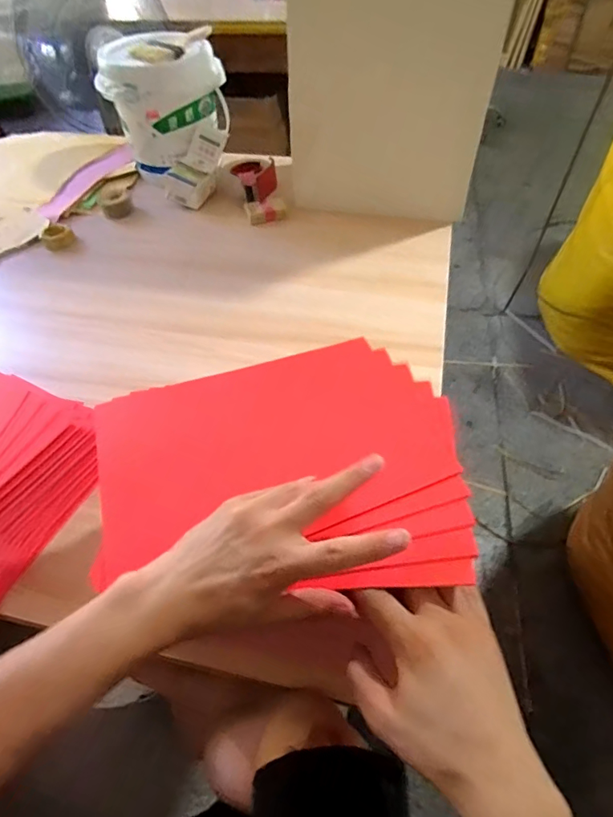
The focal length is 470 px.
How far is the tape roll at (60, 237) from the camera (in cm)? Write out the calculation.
Edge pixels: (40, 237), (76, 237)
Actual size: about 7.7 cm
Size in the image = 76 - 40 = 36 px
Distance from the camera = focal length * actual size / size in the image = 470 * 7.7 / 36 = 100.5 cm
